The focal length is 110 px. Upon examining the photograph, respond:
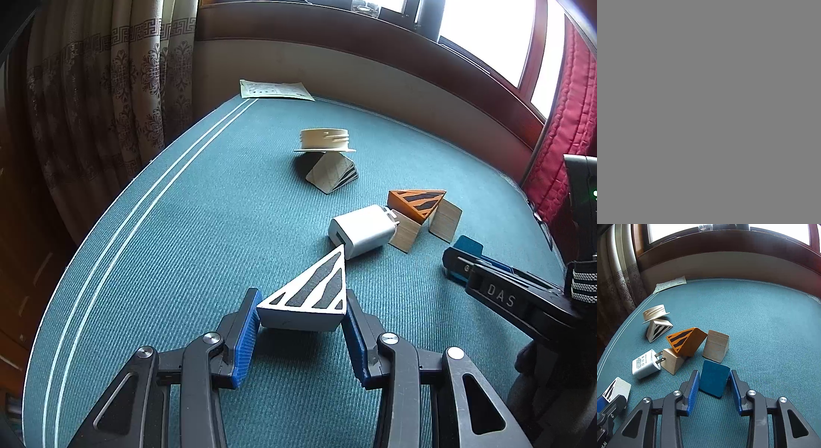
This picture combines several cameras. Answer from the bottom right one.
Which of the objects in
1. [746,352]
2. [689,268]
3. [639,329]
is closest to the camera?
[746,352]

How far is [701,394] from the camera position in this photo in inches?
4.42

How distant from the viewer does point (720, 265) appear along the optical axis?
15.77 inches

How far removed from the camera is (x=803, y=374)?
0.101m

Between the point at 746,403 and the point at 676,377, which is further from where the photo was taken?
the point at 676,377

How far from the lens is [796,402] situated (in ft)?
0.259

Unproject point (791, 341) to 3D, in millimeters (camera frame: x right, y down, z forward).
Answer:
(145, 6, 145)

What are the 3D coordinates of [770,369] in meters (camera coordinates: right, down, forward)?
(0.083, 0.044, 0.121)

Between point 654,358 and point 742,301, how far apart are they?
0.224 meters

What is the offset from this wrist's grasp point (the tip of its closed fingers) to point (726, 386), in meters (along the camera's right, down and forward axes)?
(0.011, 0.013, -0.010)

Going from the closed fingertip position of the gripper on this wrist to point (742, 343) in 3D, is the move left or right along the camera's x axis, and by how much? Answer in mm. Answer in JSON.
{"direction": "right", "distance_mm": 43}

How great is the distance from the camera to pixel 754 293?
0.884ft

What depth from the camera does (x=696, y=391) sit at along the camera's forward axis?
9.5 centimetres

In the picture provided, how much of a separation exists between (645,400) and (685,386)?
0.040 meters

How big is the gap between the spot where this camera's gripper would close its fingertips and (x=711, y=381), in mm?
18

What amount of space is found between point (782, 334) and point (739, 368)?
0.351 feet

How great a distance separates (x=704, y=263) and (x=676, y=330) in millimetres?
391

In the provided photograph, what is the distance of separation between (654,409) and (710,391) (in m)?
0.067

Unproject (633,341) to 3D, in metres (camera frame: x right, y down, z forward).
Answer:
(-0.172, 0.008, 0.195)

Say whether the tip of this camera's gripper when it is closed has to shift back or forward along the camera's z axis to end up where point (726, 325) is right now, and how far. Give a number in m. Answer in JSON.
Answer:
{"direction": "forward", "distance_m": 0.063}

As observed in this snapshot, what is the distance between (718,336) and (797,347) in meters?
0.140

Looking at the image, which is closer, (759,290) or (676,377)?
(676,377)

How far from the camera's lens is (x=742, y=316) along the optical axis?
0.658ft

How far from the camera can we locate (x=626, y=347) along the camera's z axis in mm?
186

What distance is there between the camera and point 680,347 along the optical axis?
12.7 centimetres

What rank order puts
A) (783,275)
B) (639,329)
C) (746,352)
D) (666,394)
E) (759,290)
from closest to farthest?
1. (666,394)
2. (746,352)
3. (639,329)
4. (759,290)
5. (783,275)
